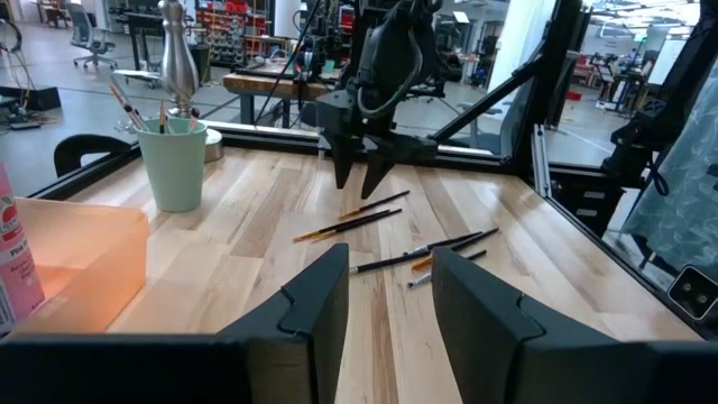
Query: The spot at (x=668, y=324) is how far from the camera?
Result: 37.6 centimetres
Query: Along the optical axis, what's the offset from the spot at (x=260, y=237) to the spot at (x=615, y=38)?
Result: 371.6 centimetres
Query: Camera-wise, the spot at (x=485, y=48) or the spot at (x=141, y=365), which is closer?
Result: The spot at (x=141, y=365)
